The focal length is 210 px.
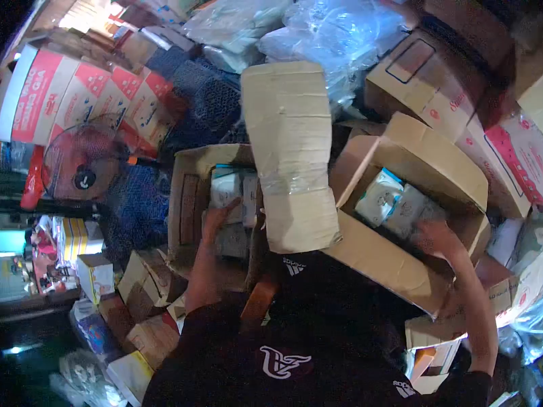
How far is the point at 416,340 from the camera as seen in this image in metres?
0.29

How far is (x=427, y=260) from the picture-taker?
1.127 ft

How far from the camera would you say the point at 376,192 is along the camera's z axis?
55.6 cm

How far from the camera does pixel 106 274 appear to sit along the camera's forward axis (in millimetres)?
871

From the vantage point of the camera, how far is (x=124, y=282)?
0.89 meters

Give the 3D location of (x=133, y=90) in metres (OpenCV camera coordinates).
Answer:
(-0.793, -0.636, 0.854)

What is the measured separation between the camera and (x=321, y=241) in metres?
0.39

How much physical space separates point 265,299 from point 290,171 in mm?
289

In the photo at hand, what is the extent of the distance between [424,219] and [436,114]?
1.090ft

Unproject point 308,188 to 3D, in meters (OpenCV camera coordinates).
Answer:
(0.067, -0.028, 0.371)

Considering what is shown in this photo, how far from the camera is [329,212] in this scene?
1.291ft

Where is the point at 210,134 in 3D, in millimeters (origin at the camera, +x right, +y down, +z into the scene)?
(-408, -454, 1289)

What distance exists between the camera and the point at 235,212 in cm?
61.9

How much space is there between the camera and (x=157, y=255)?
3.114 ft
